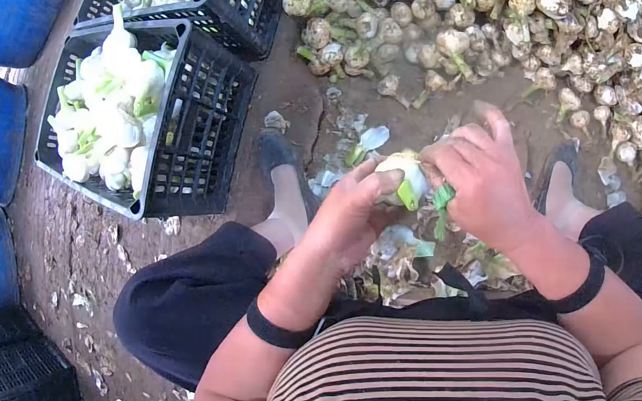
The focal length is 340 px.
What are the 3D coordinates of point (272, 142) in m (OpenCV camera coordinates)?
(-0.092, -0.107, 0.620)

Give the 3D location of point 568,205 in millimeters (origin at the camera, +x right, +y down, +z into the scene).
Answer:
(449, 19, 490)

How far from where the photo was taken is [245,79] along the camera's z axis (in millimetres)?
602

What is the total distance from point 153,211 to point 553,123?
0.785m

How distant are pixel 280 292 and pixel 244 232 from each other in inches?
8.18

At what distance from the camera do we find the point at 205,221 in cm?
65.1

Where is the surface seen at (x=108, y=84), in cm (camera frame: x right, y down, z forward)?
(-34.4, -17.2, 43.0)

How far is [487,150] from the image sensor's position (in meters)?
0.247

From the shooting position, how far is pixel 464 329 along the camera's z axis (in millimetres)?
237

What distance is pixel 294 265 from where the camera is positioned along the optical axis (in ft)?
0.994

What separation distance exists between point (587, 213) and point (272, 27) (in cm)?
70.3

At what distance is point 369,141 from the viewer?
2.183 feet

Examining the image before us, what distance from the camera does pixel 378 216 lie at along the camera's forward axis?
336mm

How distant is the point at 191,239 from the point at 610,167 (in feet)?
3.126

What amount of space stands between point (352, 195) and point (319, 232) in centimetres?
4.5

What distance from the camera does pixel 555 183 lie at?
53.6 cm

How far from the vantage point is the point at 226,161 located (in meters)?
0.615
